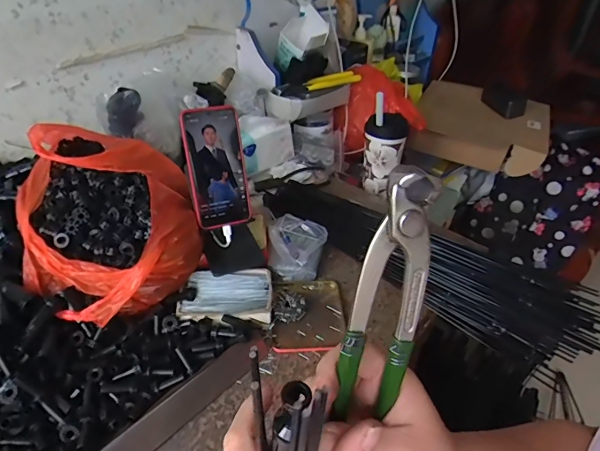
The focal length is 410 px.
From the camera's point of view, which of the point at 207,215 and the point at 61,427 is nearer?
the point at 61,427

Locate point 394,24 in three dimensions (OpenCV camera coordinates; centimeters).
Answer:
(28.7, -60.5, 124.2)

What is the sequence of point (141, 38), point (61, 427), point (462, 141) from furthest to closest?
point (462, 141)
point (141, 38)
point (61, 427)

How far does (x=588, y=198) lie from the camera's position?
1.176 metres

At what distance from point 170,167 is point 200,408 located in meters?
0.341

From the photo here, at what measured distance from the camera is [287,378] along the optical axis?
0.510 meters

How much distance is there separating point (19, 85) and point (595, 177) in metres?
1.422

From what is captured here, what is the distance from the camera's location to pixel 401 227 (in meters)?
0.198

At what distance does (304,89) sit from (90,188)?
518 millimetres

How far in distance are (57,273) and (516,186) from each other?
48.79 inches

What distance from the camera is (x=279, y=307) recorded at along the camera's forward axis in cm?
57.7

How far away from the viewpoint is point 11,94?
26.63 inches

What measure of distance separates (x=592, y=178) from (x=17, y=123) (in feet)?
4.668

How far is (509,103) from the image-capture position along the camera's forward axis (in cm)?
110.5

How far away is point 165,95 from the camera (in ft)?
2.522

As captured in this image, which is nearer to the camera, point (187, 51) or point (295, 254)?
point (295, 254)

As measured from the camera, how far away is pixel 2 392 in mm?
424

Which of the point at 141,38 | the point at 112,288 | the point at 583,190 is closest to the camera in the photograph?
the point at 112,288

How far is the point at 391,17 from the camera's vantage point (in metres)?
1.231

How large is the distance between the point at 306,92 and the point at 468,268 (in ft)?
1.642

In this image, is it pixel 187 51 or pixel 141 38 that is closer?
pixel 141 38

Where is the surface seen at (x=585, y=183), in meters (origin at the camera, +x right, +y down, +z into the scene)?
(0.826, -0.121, 1.188)

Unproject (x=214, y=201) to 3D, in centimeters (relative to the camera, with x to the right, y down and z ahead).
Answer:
(-12.1, -3.4, 58.1)
